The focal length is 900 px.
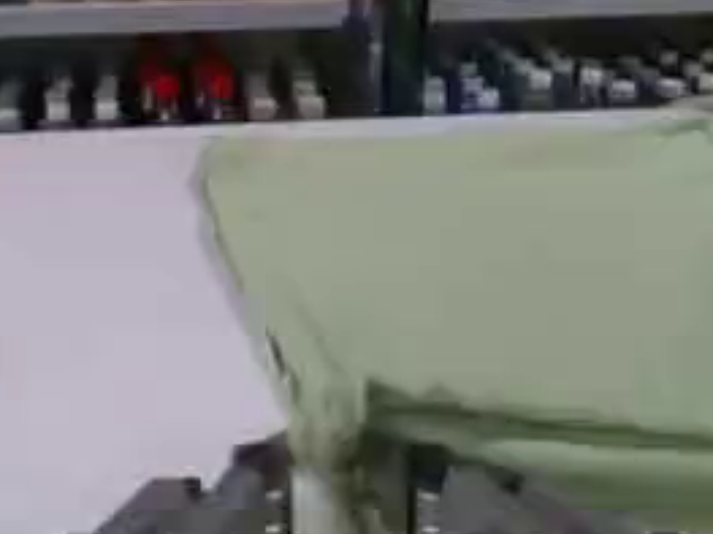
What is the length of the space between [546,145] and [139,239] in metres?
0.25

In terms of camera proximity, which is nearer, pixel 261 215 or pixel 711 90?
pixel 261 215

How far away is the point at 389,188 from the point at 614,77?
109.3 centimetres

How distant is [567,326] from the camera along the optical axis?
13.89 inches

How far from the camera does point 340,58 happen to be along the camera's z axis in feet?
4.21

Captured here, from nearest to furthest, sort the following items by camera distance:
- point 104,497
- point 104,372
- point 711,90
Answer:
point 104,497 → point 104,372 → point 711,90

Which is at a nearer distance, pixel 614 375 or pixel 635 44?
pixel 614 375

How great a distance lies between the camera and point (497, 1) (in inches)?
48.91

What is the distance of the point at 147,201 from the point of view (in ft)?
1.43

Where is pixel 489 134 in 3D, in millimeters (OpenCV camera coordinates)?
(77, -79, 535)

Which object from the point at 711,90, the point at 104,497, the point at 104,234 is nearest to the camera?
the point at 104,497

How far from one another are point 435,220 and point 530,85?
3.196 feet

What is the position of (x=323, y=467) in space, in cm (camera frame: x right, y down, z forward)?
(-1.0, 5.6, 25.5)

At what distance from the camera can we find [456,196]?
458 millimetres

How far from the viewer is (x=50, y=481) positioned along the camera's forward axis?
10.19 inches

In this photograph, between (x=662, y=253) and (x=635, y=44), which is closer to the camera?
(x=662, y=253)

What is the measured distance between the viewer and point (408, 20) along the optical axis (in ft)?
3.83

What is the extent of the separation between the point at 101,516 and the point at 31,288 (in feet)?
0.46

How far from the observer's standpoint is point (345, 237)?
1.349ft

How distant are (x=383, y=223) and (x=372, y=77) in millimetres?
808

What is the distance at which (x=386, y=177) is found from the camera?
1.554ft

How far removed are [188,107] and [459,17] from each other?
40.2cm

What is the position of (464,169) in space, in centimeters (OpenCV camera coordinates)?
(5.8, -5.3, 49.1)
